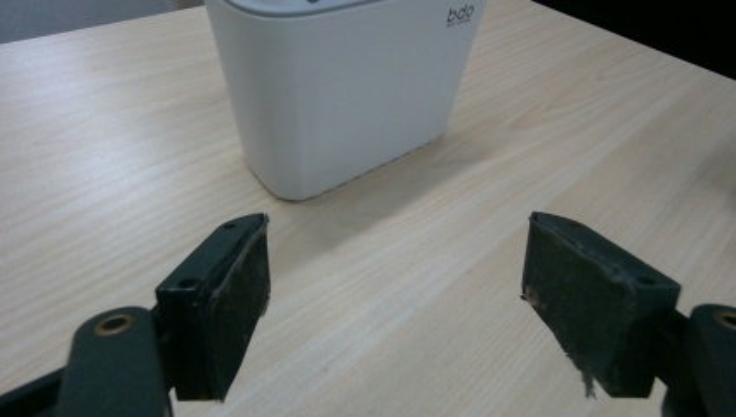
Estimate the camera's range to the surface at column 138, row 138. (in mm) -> About 257 millimetres.
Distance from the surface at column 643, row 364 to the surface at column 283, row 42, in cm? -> 15.3 centimetres or so.
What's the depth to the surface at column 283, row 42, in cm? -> Close to 15.2 centimetres.
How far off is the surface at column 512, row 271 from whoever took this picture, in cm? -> 20.9 centimetres from the camera.
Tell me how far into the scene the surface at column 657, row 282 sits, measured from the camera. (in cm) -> Estimated at 6.6 centimetres.
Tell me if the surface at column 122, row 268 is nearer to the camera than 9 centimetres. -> nope
